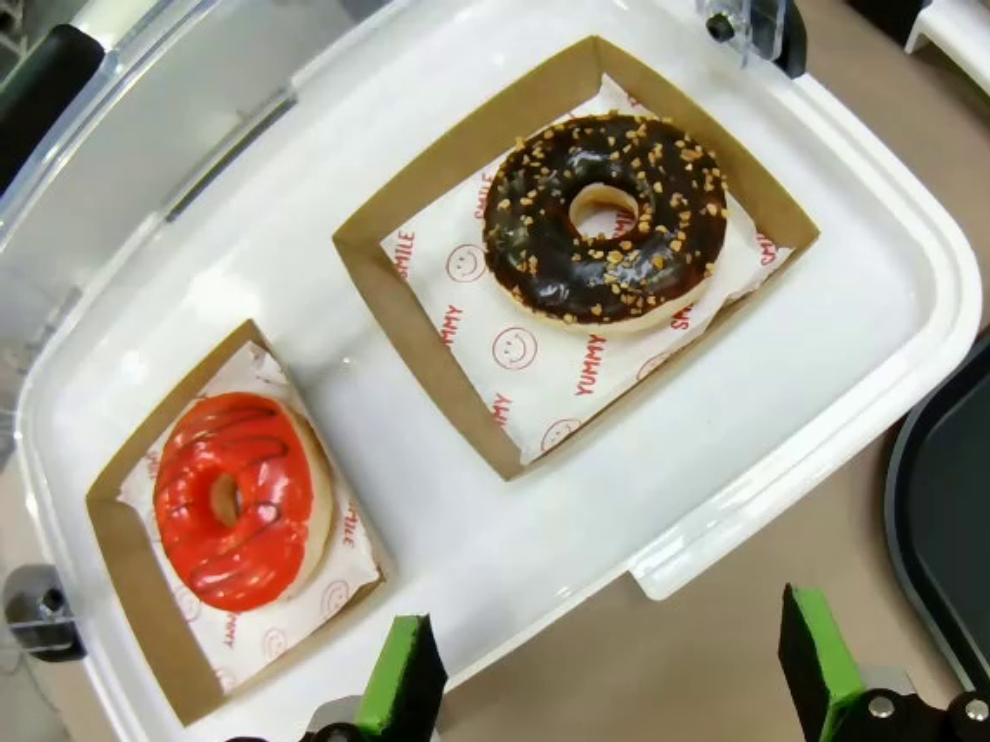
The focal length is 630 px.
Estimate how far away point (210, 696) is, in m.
0.254
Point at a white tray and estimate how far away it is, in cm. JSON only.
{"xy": [869, 321], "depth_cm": 21.9}
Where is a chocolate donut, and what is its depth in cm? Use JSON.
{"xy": [626, 281], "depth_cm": 20.7}
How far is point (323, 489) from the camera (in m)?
0.238
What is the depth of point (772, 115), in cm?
22.8
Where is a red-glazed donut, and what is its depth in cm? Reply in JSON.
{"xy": [240, 486], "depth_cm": 23.1}
